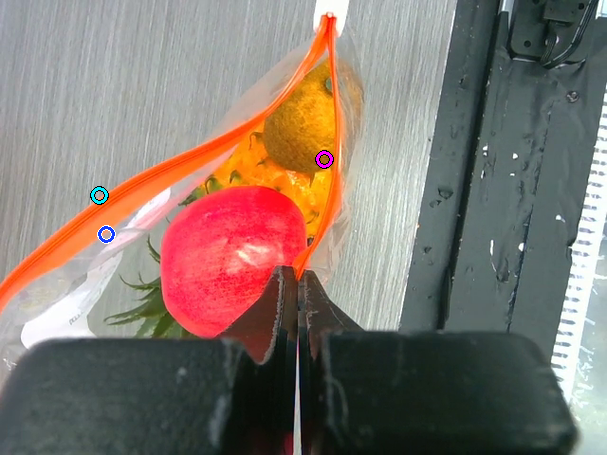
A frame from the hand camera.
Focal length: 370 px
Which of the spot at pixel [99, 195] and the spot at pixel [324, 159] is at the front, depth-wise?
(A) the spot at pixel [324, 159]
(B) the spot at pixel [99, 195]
A
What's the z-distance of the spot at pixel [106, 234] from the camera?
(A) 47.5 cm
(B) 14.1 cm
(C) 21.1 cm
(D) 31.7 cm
B
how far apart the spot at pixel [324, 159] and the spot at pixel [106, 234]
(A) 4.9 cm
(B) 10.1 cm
B
